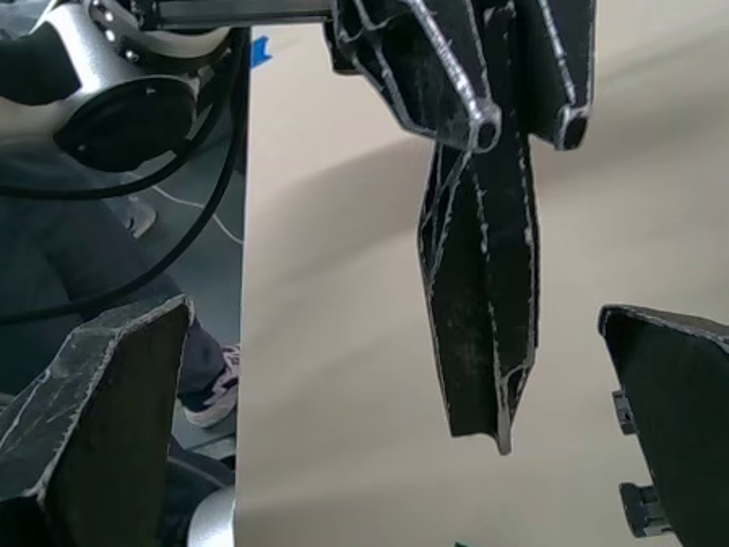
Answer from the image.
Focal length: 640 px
distance camera the spot at pixel (348, 466)
A rough figure will do. Tell me briefly.

About 11 inches.

Which is nearer to us in this shot, the spot at pixel (513, 268) or the spot at pixel (263, 234)? Answer in a sentence.

The spot at pixel (513, 268) is the nearer one.

Which one is closer up, the spot at pixel (327, 276) or the spot at pixel (46, 478)? Answer in a sentence.

The spot at pixel (46, 478) sits closer.

Would you say the spot at pixel (249, 226) sits under 7 inches away from the camera? Return a boolean.

false

Estimate the distance from the camera to the spot at pixel (262, 442). A rough figure will do. Tell me briefly.

12 inches from the camera.

Could you tell me how far apart the spot at pixel (348, 466) and the spot at pixel (327, 276) really are? A rough figure will do. Tell me briefly.

Roughly 4 inches.

What's the length of the vector from the spot at pixel (262, 442) to the spot at pixel (249, 226)? A rough figure will do. Tell me briefly.

6 inches

